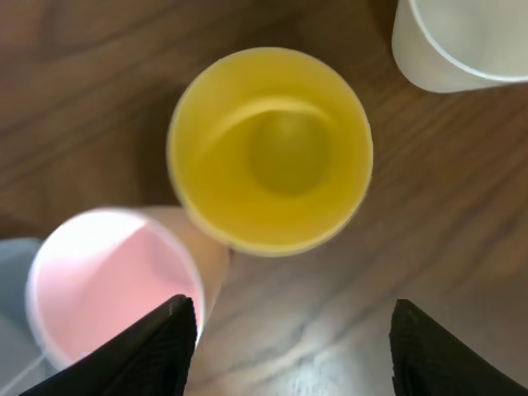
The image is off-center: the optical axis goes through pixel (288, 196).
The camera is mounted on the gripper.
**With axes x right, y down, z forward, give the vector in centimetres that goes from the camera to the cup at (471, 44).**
(10.3, -8.5, 19.9)

